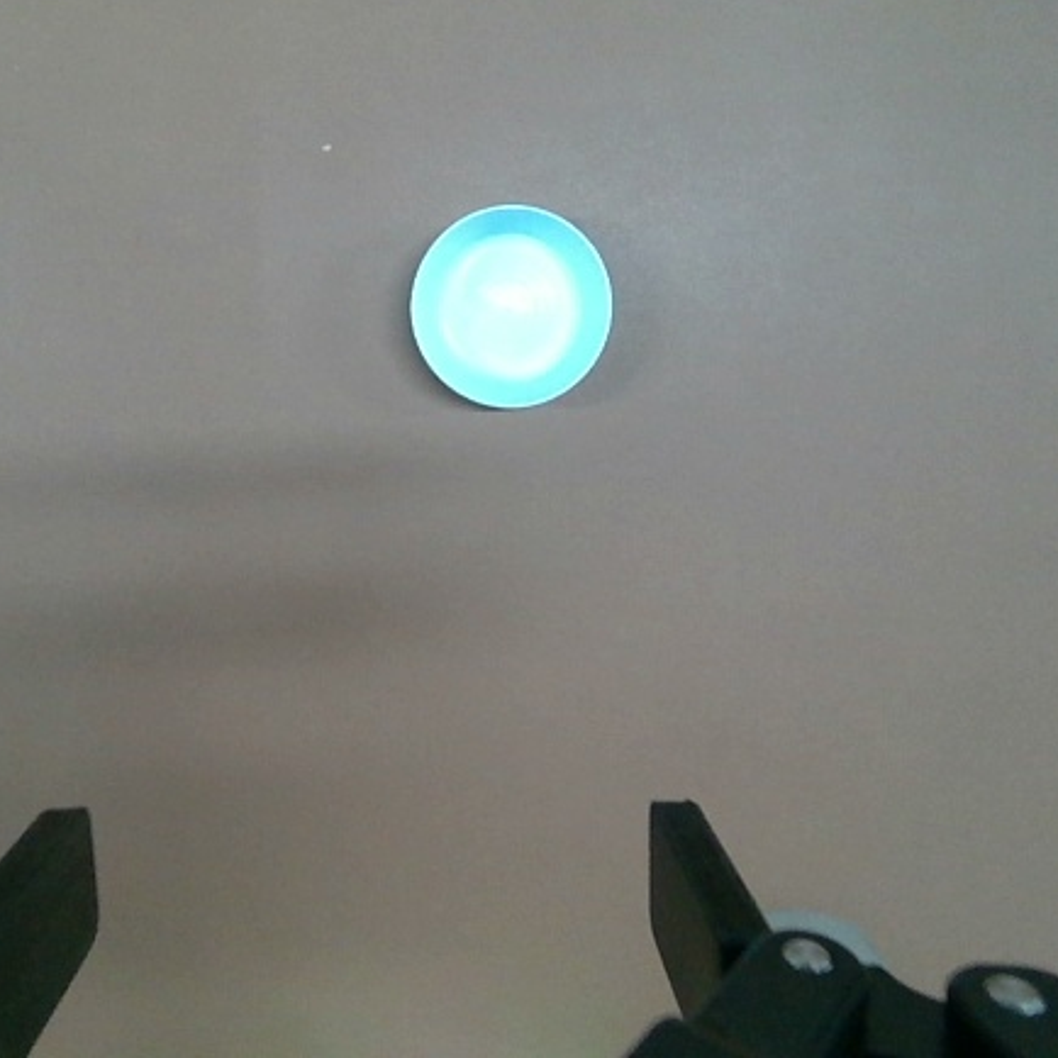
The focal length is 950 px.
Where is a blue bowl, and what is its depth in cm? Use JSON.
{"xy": [513, 305], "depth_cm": 59.5}
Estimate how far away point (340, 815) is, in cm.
65.9
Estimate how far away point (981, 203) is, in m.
0.579
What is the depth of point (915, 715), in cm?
63.1
